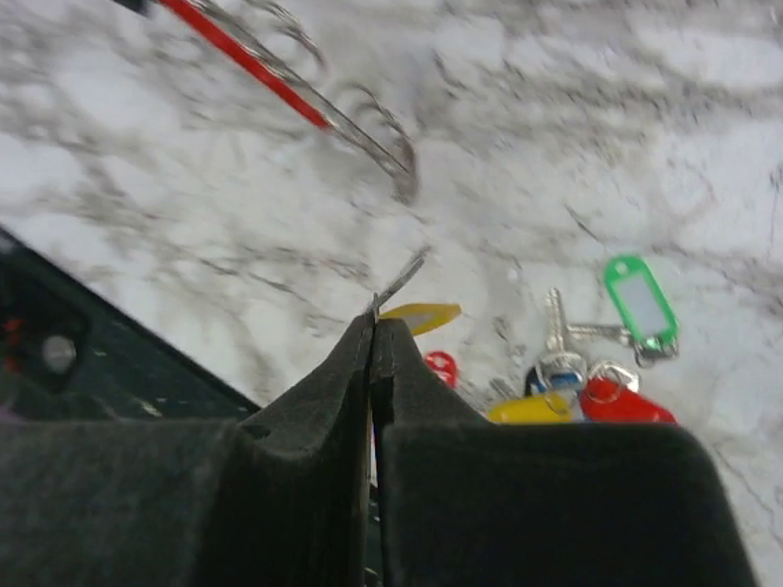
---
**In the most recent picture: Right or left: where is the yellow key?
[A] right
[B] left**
A

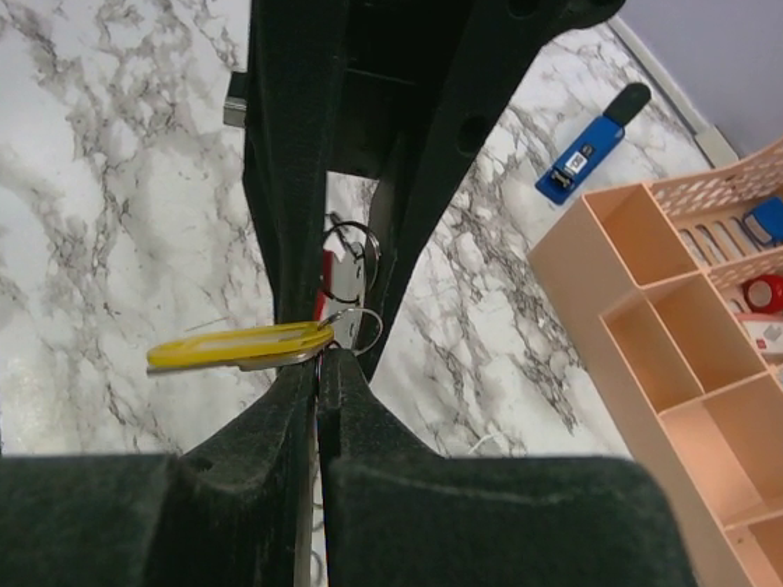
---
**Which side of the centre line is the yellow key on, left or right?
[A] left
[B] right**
A

